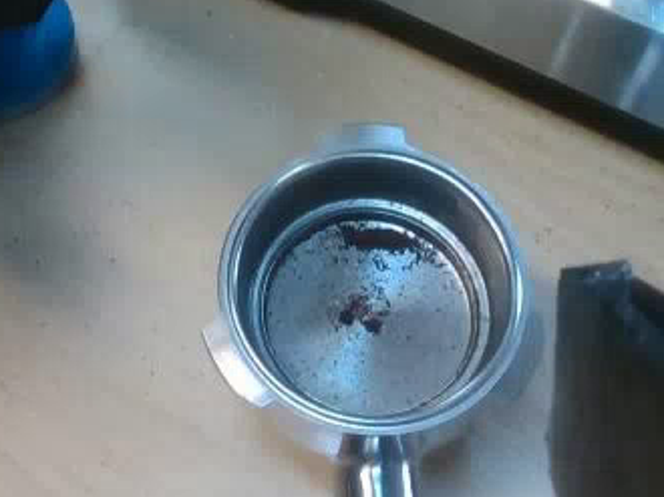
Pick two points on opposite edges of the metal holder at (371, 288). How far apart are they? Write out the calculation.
True span ≈ 5.2 cm
Edge pixels: (290, 410), (522, 272)
Apparent span = √((522 − 290)² + (410 − 272)²) = 270 px
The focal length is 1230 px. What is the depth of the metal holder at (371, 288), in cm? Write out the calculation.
Distance = focal length × true span ÷ apparent span = 1230 × 5.2 ÷ 270 = 23.7 cm
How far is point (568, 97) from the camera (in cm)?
33.0
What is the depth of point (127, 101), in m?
0.350
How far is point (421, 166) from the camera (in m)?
0.249
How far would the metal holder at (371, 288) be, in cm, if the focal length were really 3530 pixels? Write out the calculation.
Distance = focal length × true span ÷ apparent span = 3530 × 5.2 ÷ 270 = 68.0 cm
